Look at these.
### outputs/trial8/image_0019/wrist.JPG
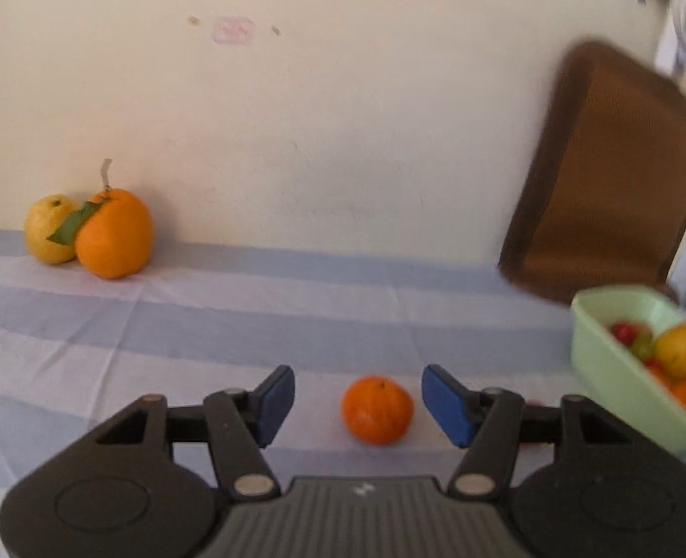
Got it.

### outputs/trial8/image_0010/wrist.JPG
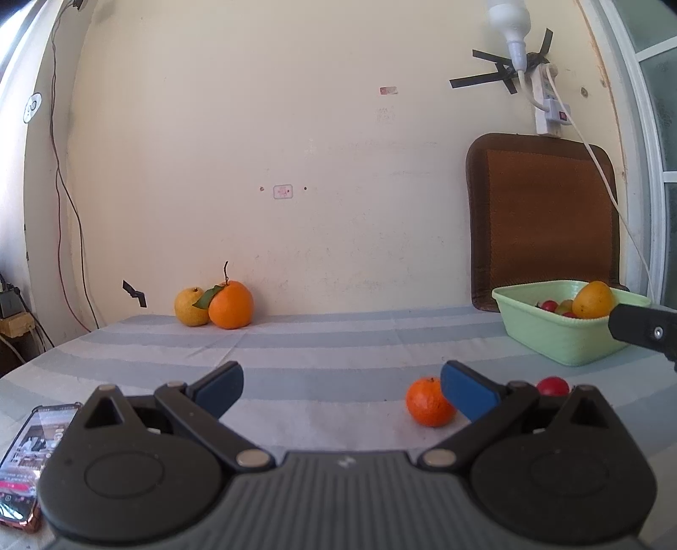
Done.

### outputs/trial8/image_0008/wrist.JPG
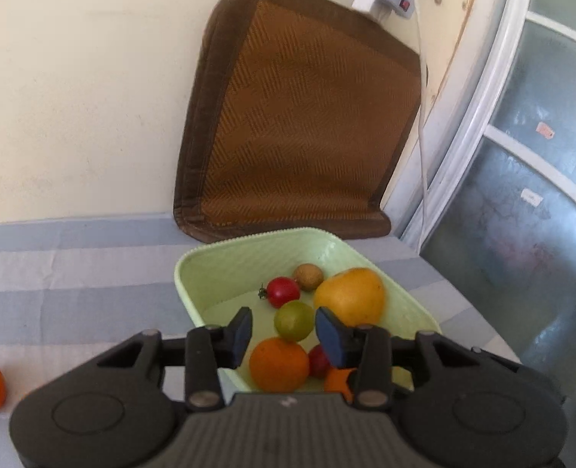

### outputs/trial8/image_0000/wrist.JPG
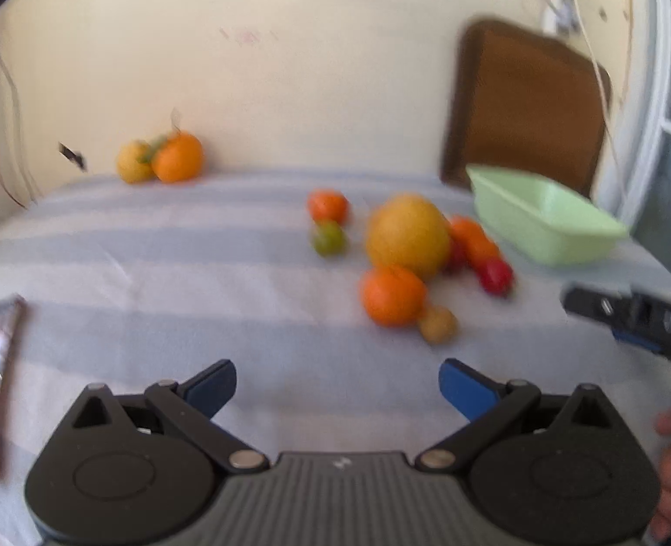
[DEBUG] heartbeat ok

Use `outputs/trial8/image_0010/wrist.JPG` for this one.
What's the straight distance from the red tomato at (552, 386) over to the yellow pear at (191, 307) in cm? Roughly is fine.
51
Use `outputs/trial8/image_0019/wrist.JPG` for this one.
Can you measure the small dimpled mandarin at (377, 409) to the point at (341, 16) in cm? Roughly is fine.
32
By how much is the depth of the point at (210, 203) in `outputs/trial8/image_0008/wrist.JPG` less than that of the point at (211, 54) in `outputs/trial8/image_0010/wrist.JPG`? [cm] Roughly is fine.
10
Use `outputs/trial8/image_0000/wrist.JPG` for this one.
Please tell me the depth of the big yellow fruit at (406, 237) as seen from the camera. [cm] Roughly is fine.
22
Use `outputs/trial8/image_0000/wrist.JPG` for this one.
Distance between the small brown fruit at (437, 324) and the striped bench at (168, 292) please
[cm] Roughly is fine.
20
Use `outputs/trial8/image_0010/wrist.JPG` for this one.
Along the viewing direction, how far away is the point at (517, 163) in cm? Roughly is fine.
47
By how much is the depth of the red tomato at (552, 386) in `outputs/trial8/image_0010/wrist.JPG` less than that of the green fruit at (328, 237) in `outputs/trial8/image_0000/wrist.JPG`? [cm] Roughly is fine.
7
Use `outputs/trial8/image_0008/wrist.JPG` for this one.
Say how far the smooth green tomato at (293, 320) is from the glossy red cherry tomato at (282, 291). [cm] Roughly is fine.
5
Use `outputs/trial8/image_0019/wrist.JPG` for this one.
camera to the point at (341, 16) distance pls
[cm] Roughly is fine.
28
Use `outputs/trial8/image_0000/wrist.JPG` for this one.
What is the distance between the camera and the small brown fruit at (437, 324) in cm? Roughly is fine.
19
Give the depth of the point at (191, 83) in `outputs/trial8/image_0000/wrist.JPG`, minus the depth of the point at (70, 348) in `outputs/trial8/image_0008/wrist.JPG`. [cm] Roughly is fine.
26
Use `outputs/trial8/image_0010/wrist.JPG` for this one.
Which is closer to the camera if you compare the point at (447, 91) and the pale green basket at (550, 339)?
pale green basket at (550, 339)
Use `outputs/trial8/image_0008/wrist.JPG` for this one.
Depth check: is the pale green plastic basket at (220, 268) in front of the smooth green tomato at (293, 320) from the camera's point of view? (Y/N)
N
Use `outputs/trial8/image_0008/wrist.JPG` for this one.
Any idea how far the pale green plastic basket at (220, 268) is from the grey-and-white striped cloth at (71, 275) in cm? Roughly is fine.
15
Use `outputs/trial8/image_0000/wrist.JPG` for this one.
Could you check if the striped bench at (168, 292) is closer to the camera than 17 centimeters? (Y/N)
N
